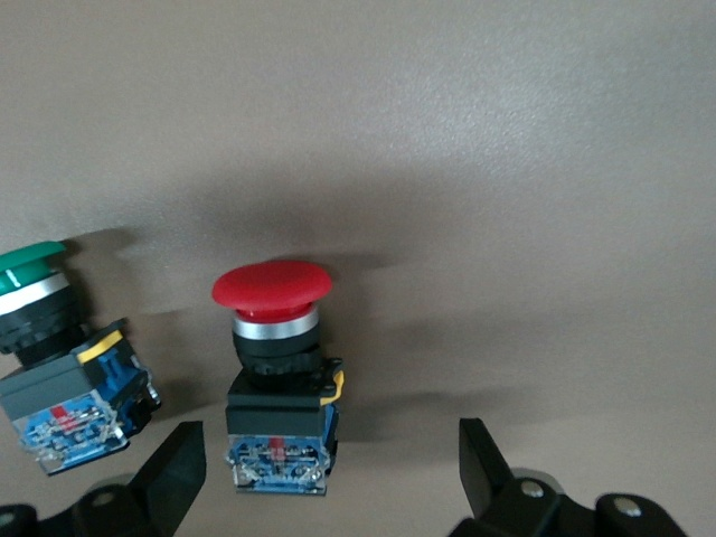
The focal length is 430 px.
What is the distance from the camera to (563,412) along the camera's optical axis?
166 mm

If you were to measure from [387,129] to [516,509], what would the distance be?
0.117 metres

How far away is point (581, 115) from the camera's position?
0.142m

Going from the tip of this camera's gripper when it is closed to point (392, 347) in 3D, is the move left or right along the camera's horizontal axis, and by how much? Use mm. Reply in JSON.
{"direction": "right", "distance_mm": 23}

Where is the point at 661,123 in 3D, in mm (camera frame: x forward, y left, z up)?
(140, -98, 48)

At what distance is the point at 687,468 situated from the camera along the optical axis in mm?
167

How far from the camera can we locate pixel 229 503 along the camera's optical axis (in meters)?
0.187

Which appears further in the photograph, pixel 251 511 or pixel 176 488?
pixel 251 511

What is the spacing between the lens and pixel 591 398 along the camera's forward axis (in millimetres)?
164

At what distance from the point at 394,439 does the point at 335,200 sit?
9.8 centimetres

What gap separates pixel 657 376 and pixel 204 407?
0.177 m

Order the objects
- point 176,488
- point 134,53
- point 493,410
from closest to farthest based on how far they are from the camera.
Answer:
point 176,488 → point 134,53 → point 493,410

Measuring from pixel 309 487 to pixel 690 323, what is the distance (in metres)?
0.149

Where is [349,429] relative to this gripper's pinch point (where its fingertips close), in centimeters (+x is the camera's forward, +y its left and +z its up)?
(1.1, -0.6, -0.5)

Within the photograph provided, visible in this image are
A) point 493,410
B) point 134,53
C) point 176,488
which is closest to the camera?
point 176,488

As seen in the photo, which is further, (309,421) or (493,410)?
(493,410)

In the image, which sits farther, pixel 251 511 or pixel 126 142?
pixel 251 511

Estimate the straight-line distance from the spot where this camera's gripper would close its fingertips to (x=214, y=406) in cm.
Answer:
5.1

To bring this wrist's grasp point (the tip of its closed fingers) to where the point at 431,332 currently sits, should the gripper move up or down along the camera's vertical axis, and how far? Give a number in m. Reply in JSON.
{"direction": "up", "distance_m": 0.036}

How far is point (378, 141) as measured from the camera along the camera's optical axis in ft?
0.486

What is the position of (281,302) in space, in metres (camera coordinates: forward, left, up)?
(0.138, 0.025, -0.010)

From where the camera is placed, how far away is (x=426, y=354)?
165 mm

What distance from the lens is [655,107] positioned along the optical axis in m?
0.139

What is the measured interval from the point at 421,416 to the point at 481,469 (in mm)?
52

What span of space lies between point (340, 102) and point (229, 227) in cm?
6.0

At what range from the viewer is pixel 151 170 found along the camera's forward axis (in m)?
0.156

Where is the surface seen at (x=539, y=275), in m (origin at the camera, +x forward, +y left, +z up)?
(0.155, -0.064, -0.002)
